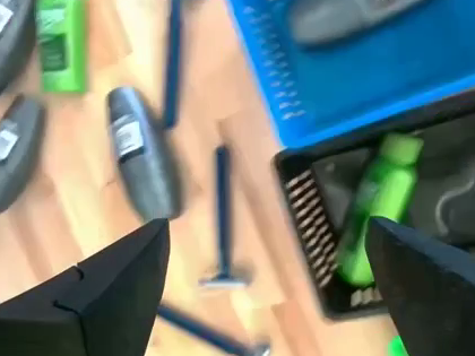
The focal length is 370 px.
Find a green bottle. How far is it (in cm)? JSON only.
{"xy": [387, 183], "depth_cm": 22.4}
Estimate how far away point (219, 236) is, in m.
0.300
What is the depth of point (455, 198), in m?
0.247
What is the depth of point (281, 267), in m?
0.295
